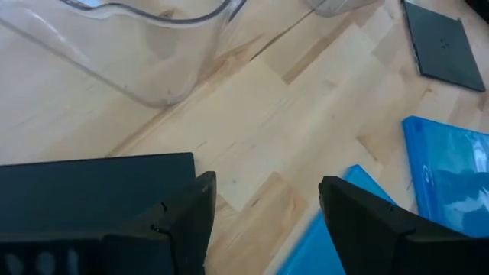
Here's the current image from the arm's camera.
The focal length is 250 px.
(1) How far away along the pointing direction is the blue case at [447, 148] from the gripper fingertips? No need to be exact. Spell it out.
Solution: one hundred eighty-five millimetres
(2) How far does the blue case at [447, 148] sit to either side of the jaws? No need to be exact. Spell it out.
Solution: two hundred thirty-seven millimetres right
